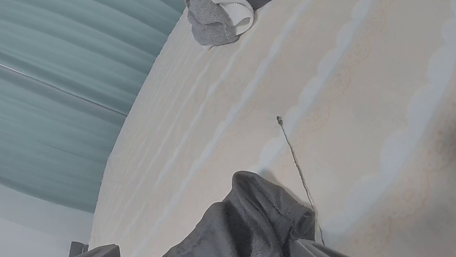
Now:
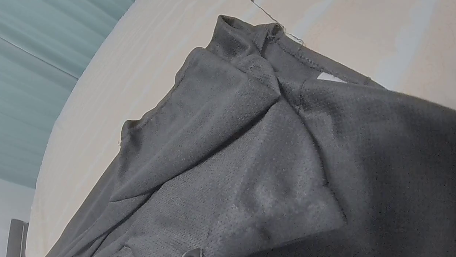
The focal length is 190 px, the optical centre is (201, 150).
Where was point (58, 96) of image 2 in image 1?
[108, 131]
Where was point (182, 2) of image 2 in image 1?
[205, 73]
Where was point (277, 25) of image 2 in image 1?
[305, 214]
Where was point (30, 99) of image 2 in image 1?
[83, 136]
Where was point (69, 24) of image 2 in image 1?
[109, 65]
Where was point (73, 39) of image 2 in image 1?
[115, 78]
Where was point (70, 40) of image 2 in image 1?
[112, 79]
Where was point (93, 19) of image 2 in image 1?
[131, 57]
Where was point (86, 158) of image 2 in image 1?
[130, 237]
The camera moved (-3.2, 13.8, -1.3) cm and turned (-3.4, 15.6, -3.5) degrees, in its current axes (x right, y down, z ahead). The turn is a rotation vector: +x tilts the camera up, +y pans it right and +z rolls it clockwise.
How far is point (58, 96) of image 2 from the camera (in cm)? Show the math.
Same point in image 1: (108, 131)
Lens distortion: too large to triangulate
Estimated depth ≈ 141.7 cm
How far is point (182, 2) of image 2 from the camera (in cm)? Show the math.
Same point in image 1: (205, 73)
Lens distortion: too large to triangulate
Estimated depth ≈ 32.1 cm
